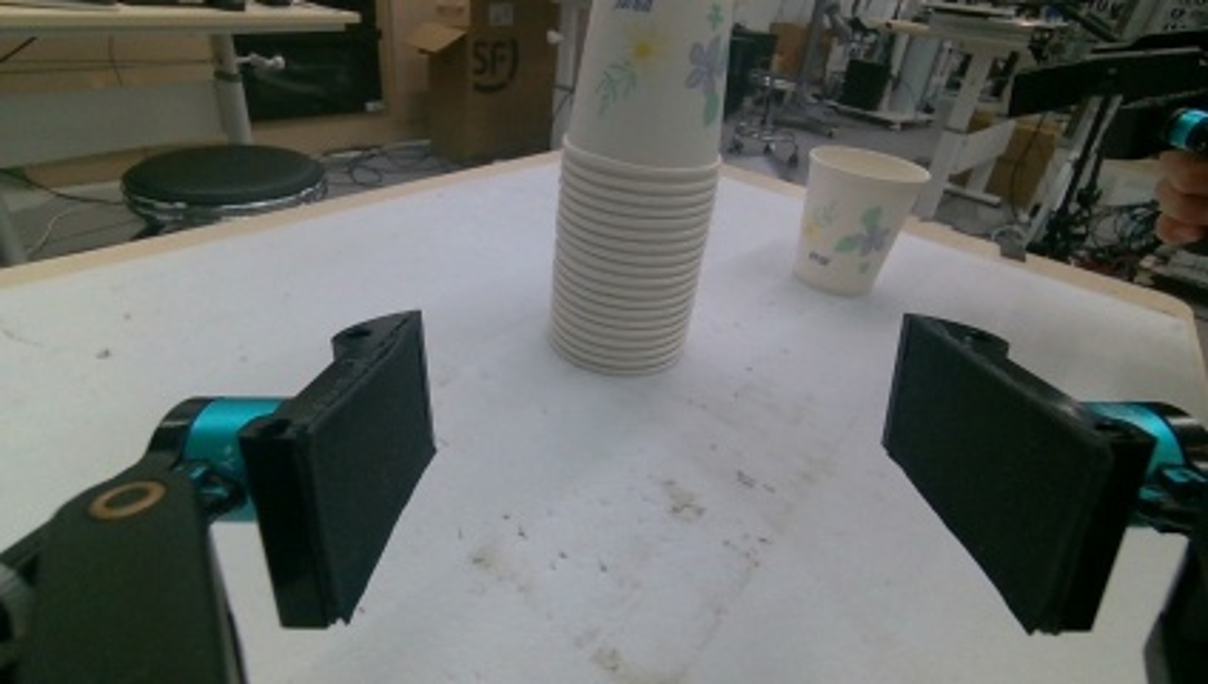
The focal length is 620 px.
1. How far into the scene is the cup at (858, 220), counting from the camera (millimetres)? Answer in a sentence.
The cup at (858, 220) sits 374 millimetres from the camera.
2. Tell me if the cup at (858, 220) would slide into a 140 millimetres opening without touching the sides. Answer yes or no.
yes
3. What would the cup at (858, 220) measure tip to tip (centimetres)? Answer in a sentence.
The longest visible dimension of the cup at (858, 220) is 9.8 centimetres.
